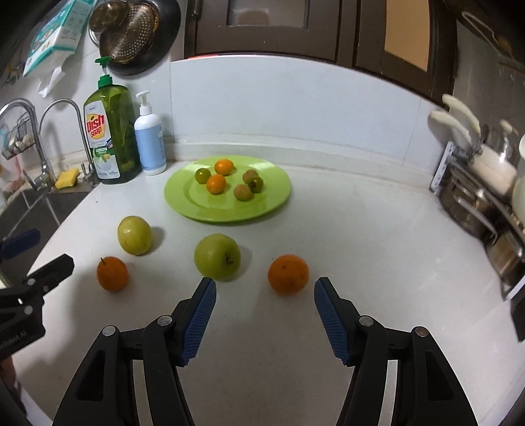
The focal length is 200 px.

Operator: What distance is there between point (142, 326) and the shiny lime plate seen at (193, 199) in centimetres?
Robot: 21.1 cm
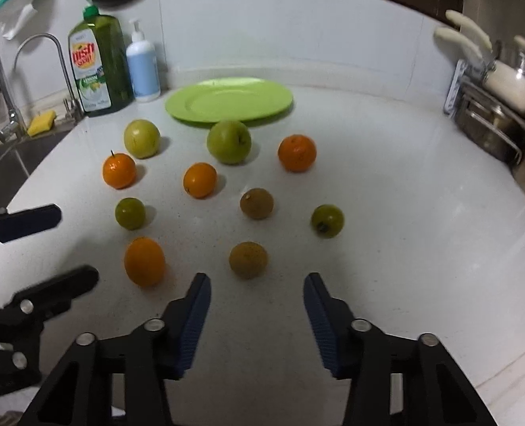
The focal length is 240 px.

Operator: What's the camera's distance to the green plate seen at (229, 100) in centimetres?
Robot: 40.5 cm
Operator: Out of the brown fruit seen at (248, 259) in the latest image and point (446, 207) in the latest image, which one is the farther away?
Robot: point (446, 207) in the latest image
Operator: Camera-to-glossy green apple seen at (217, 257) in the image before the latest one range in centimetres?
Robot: 18.8 cm
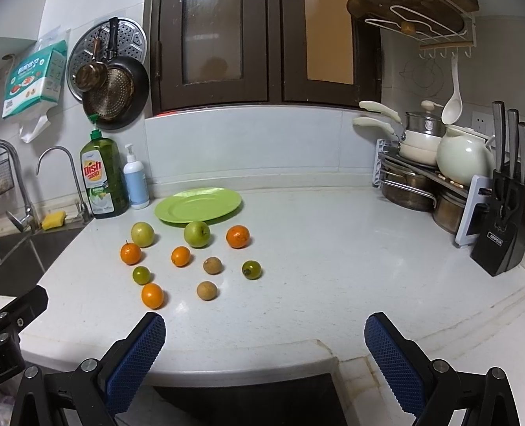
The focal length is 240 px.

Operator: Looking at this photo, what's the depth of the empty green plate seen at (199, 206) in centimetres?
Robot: 61.1 cm
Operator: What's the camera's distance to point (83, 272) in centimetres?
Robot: 36.2 cm
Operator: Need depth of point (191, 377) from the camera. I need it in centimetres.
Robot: 20.7 cm
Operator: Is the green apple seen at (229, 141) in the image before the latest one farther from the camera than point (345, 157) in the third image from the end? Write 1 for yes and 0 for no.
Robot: 0
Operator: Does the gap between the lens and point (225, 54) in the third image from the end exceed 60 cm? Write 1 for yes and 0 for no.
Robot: 0
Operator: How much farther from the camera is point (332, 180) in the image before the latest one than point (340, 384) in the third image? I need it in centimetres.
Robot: 6.6 cm
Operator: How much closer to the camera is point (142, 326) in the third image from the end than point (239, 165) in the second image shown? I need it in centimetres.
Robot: 11.8 cm
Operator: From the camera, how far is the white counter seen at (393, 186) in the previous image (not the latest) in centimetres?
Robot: 25.8 cm
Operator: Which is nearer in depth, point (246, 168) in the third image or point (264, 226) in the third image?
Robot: point (264, 226) in the third image
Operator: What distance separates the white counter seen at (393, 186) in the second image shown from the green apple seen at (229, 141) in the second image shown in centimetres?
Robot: 19.4 cm
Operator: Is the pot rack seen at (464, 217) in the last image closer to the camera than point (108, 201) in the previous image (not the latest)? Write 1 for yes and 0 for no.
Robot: 0
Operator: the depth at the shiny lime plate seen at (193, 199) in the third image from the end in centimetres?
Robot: 31.8 cm
